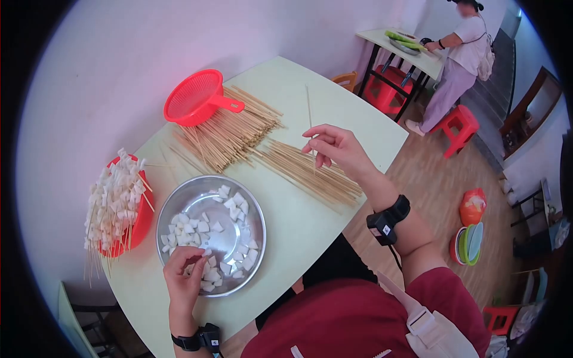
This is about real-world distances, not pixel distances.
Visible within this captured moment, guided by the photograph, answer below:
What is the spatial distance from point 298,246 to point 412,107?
2.112 metres

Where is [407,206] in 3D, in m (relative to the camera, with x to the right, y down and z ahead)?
(0.202, 0.057, 0.287)

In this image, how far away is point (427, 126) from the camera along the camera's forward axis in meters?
1.406

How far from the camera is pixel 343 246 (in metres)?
0.639

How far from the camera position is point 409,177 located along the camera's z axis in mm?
1286

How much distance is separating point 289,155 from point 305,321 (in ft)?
1.126

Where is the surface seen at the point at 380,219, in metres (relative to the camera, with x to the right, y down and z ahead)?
(0.139, 0.072, 0.274)

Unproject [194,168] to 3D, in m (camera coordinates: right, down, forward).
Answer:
(-0.249, -0.018, 0.400)

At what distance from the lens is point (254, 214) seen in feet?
1.138

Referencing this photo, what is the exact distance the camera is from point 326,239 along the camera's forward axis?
0.349m

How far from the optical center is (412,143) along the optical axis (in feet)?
4.858

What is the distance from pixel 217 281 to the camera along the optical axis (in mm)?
292

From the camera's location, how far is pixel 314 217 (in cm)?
36.8

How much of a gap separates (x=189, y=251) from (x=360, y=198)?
36.0cm

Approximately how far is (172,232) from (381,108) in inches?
59.85

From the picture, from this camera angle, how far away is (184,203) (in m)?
0.345
